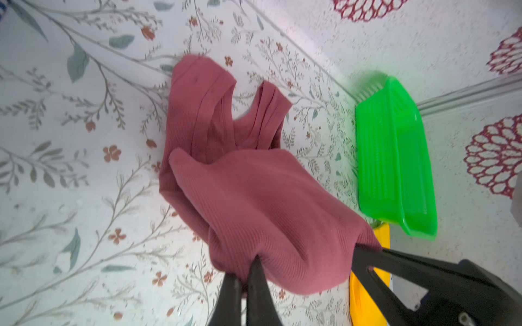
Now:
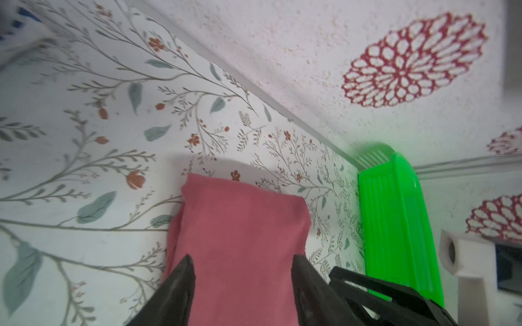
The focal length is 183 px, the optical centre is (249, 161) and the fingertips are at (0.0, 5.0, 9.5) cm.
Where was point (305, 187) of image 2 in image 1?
[296, 94]
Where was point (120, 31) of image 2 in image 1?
out of view
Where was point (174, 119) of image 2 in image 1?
[177, 1]
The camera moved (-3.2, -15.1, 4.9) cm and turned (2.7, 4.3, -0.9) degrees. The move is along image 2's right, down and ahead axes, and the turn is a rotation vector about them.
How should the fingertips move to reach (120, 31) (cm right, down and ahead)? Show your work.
In image 1: out of view, so can't triangulate
Depth by eye ≈ 18.2 cm
Right of the camera ≈ -12.8 cm
Down from the camera ≈ -12.2 cm
From the fingertips = (right, down, depth) - fingertips = (-12.8, -12.2, 18.2) - (0.0, 5.0, 9.5) = (-12.8, -17.2, 8.7) cm
If I closed now, would that point be between the fingertips? no
